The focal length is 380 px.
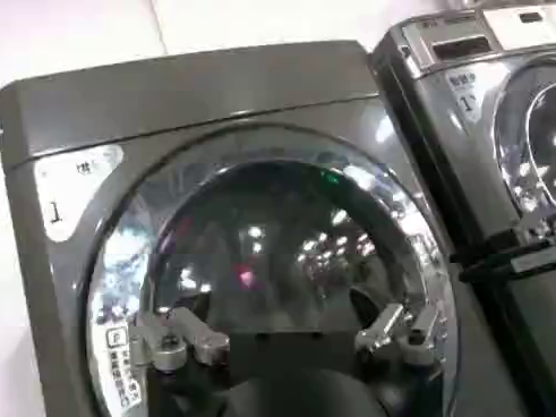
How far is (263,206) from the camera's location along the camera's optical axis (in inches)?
23.63

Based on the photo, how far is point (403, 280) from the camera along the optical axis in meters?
0.621

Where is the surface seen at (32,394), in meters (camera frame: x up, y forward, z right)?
(-0.503, 0.975, -0.664)

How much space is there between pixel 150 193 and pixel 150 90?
7.46 inches

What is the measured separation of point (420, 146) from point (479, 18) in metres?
0.356

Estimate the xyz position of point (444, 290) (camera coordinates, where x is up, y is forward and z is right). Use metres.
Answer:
(-0.134, 0.613, 0.270)

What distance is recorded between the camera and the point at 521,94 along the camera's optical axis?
83.0 centimetres

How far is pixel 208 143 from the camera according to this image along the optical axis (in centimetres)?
57.4

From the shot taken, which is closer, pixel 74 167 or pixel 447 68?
pixel 74 167

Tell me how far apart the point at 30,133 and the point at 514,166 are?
2.885 feet

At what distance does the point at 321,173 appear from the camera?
2.036 ft

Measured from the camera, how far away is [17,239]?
1.684 feet

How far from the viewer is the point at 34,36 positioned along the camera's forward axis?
1.314 metres

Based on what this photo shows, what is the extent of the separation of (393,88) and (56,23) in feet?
4.188

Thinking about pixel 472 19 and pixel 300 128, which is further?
pixel 472 19

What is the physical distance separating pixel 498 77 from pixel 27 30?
1508 millimetres

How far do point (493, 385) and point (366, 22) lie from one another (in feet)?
5.398

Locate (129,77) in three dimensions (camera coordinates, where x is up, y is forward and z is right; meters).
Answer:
(0.211, 0.597, -0.240)

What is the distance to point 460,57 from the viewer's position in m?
0.810

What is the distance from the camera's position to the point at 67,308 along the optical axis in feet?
1.587

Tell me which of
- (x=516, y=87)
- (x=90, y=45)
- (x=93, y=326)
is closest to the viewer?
(x=93, y=326)

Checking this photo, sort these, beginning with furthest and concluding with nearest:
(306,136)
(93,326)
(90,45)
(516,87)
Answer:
(90,45), (516,87), (306,136), (93,326)
